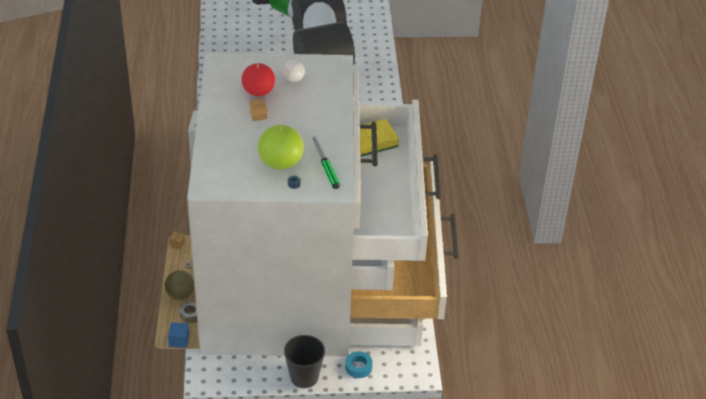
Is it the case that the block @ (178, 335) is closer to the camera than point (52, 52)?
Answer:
yes
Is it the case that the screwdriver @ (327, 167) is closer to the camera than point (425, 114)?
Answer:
yes
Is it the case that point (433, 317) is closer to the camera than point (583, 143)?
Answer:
yes
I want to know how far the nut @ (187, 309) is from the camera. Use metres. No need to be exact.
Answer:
2.7 metres
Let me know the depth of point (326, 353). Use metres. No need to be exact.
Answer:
2.6 metres
